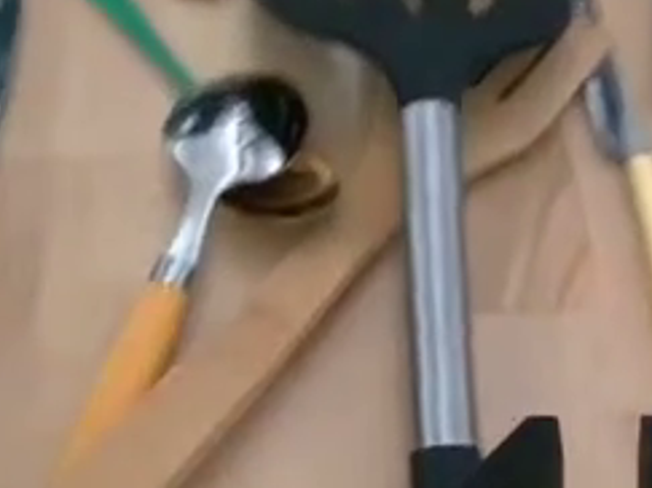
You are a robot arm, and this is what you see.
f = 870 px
The depth of the surface at (156, 73) minus the depth of the surface at (218, 315) comes out to 2 in.
The depth of the surface at (645, 84) minus the depth of the surface at (213, 272) comes out to 2 in.
The depth of the surface at (650, 87) minus the depth of the surface at (30, 470) comes out to 3 in.
Between the surface at (645, 84) and the surface at (564, 336), the distance is 5 in.
Seen from the camera, the surface at (564, 336) lies at a depth of 10 in.
The actual distance between the surface at (650, 87) and the surface at (218, 315) is close to 7 in.
